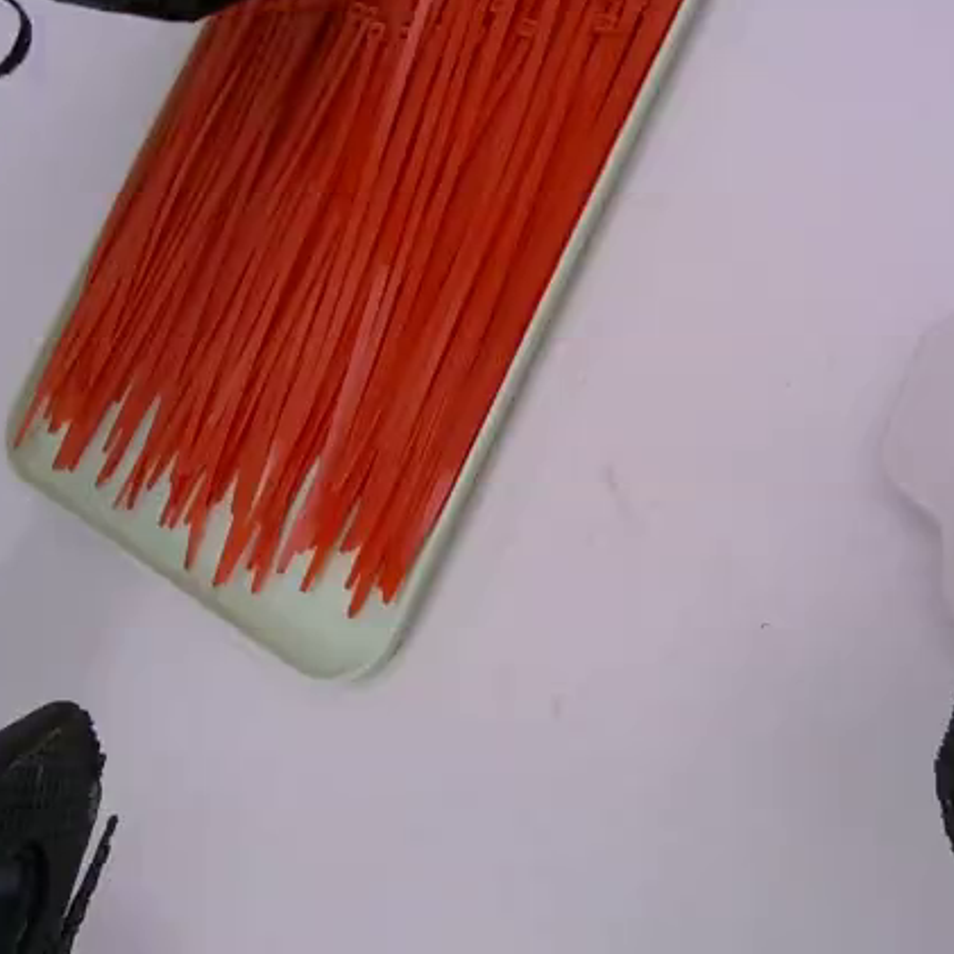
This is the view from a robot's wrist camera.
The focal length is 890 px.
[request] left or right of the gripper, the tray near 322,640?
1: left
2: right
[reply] 1: left
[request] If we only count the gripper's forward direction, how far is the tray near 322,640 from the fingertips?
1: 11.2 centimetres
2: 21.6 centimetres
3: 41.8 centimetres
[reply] 2: 21.6 centimetres
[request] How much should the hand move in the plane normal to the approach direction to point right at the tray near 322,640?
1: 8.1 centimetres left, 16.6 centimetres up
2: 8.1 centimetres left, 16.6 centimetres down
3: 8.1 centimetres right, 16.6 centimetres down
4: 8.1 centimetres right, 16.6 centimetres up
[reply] 2: 8.1 centimetres left, 16.6 centimetres down
